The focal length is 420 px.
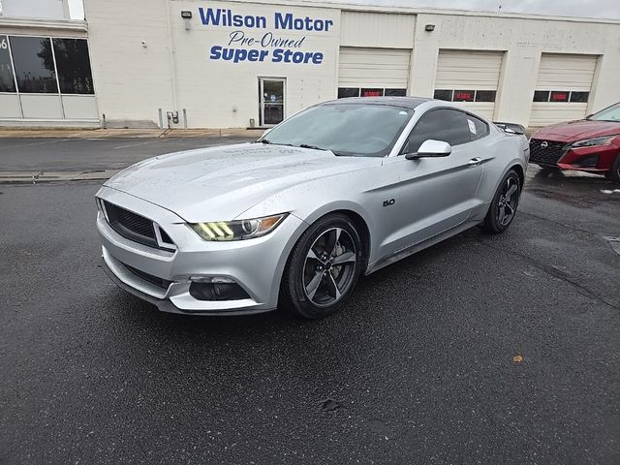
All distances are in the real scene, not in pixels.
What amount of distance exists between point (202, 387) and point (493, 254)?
10.7ft

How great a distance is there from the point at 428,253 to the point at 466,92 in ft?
62.4

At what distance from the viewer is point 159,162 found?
3.41m

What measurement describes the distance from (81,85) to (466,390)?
64.8 ft

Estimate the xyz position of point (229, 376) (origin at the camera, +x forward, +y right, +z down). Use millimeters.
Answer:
(2387, -460, 818)

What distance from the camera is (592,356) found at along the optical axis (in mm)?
2645

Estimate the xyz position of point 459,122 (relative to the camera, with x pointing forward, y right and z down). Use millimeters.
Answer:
(4289, 1528, -1123)

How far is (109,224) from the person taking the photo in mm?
2918

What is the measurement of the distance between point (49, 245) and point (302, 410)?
3.54 metres

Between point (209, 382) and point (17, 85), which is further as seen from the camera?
point (17, 85)

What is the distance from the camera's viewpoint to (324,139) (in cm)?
375

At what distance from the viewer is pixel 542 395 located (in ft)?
7.48

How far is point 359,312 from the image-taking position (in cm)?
311

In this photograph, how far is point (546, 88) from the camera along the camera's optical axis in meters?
21.3

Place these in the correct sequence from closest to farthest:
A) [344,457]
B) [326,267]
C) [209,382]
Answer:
[344,457], [209,382], [326,267]

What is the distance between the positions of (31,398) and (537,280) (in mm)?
3824

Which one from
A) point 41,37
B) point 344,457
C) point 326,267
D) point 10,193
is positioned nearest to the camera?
point 344,457

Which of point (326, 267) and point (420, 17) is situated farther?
point (420, 17)

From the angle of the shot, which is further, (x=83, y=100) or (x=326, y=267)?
(x=83, y=100)

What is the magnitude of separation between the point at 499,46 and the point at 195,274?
22.0 meters

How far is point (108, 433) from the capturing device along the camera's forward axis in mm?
1965

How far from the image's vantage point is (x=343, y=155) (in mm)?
3340

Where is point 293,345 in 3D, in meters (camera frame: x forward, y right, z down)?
(2.69, -0.11, 0.72)
